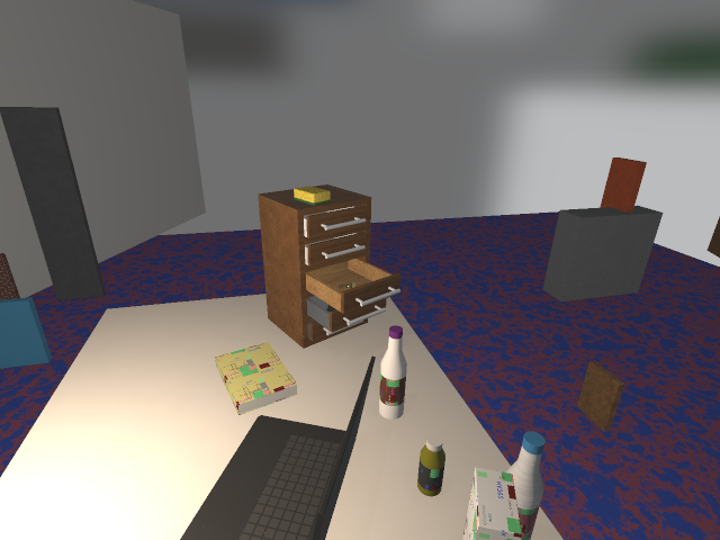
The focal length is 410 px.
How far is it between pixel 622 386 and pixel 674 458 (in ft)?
1.367

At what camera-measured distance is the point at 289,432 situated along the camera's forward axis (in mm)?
912

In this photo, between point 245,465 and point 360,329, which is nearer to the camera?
point 245,465

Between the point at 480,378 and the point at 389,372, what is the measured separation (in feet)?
6.059

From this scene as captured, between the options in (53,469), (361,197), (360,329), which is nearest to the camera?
(53,469)

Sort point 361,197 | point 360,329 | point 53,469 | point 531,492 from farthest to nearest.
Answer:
point 360,329 → point 361,197 → point 53,469 → point 531,492

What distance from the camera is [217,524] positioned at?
0.715 metres

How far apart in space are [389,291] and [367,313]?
10.3 centimetres

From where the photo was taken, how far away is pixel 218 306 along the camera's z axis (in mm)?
1469

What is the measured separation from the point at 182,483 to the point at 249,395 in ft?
0.775

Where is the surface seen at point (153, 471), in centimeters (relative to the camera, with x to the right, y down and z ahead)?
(-41.7, 40.8, 82.6)

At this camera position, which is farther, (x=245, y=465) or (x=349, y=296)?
(x=349, y=296)

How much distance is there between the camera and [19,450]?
34.20 inches

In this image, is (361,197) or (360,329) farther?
(360,329)

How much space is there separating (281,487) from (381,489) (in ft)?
0.634

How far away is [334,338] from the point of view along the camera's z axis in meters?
1.291

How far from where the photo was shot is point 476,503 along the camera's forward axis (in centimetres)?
59.4

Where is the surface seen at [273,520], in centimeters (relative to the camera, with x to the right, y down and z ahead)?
(-15.2, 44.2, 72.3)

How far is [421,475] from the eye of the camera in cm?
78.0

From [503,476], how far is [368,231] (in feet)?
2.574

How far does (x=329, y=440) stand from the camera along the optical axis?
893mm

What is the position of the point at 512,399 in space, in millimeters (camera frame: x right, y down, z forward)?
(893, 761, 2395)

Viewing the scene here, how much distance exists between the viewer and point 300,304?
3.865ft
